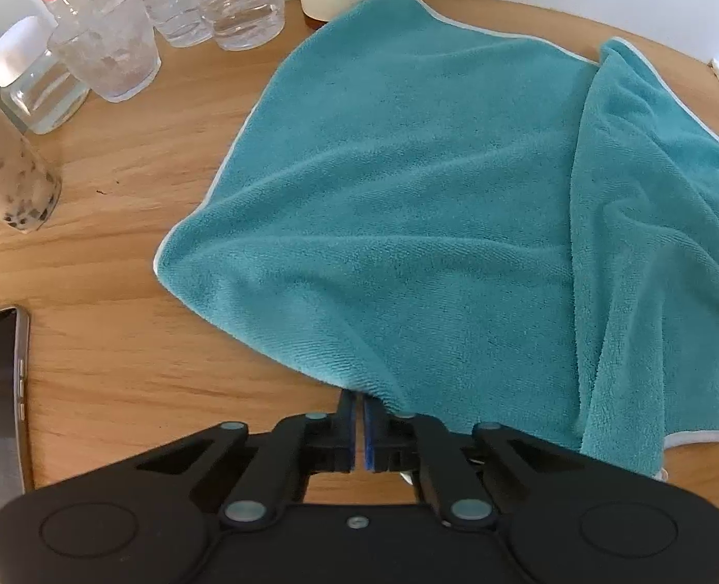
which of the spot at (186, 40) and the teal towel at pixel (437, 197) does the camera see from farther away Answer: spot at (186, 40)
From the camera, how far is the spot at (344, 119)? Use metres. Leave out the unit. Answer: 0.217
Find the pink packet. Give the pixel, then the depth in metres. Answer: not visible
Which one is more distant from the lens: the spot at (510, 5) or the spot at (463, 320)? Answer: spot at (510, 5)
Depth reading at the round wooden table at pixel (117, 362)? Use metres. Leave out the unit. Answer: 0.186
